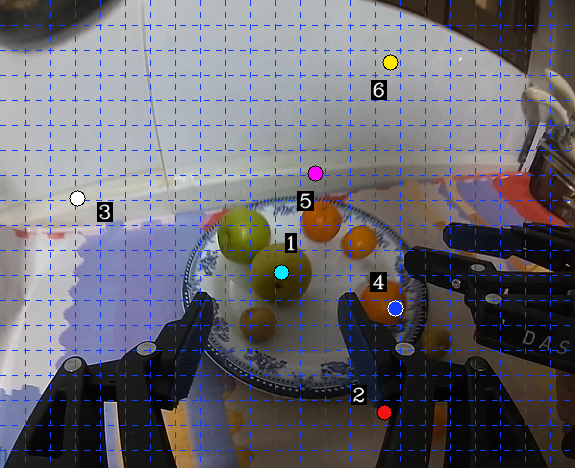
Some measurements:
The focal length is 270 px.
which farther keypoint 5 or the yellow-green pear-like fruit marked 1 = Keypoint 5
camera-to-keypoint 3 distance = 235 millimeters
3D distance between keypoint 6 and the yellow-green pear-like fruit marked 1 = 262 millimeters
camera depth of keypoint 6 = 245 millimeters
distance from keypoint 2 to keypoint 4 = 80 millimeters
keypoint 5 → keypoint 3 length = 284 millimeters
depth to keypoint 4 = 184 millimeters
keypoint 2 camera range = 151 millimeters
